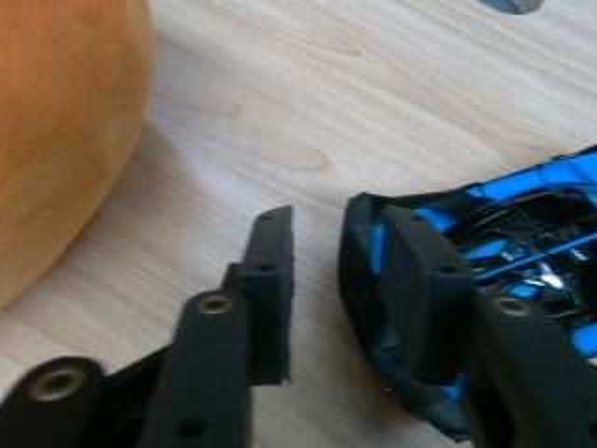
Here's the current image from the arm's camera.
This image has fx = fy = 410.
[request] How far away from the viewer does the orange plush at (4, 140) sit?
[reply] 2.6 inches.
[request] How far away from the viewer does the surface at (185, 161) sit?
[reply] 6.1 inches.
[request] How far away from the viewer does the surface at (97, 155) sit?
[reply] 3.6 inches.
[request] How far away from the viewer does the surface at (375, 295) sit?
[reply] 4.0 inches.
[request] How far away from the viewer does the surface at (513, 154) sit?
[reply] 7.0 inches.
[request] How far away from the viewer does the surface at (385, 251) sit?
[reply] 3.8 inches.
